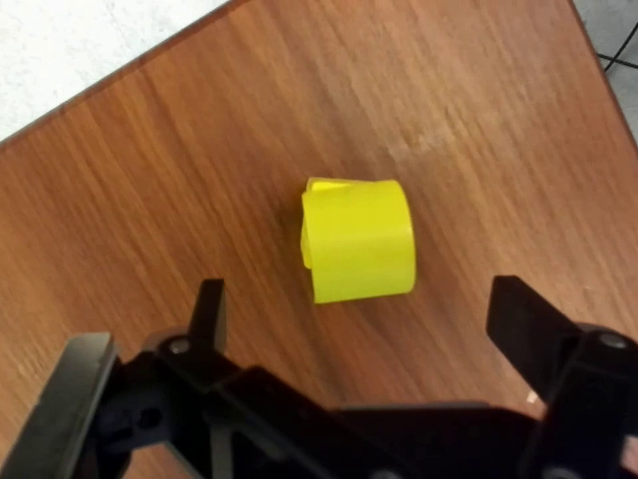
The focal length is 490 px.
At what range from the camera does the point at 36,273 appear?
0.607 ft

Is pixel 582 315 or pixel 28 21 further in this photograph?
pixel 28 21

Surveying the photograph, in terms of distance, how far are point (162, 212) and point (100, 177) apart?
27mm

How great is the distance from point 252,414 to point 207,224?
0.369 feet

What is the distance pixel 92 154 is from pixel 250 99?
64 millimetres

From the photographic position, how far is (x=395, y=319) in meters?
0.195

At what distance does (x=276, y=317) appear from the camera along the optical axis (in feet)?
0.631

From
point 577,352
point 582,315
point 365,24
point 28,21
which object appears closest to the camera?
point 577,352

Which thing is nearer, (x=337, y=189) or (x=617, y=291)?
(x=337, y=189)

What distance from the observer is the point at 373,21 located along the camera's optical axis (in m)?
0.177

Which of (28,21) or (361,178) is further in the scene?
(28,21)

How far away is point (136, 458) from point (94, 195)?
11.0cm

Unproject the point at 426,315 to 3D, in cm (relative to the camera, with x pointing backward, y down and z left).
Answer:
(-19.5, 3.0, -4.2)

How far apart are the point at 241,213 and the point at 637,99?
998mm

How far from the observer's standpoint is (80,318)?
189 mm

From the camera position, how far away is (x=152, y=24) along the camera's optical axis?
85.3cm

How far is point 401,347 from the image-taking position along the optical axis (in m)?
0.196

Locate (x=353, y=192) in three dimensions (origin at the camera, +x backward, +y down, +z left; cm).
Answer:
(-14.3, -1.4, -1.0)

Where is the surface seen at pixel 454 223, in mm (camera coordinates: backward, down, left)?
(-190, -6, -51)

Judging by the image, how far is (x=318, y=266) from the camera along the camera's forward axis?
14.0 cm

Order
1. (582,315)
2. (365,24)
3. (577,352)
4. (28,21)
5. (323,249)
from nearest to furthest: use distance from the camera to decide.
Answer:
(577,352) < (323,249) < (365,24) < (582,315) < (28,21)

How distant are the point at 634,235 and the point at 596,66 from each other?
0.064 m

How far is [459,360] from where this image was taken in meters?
0.198
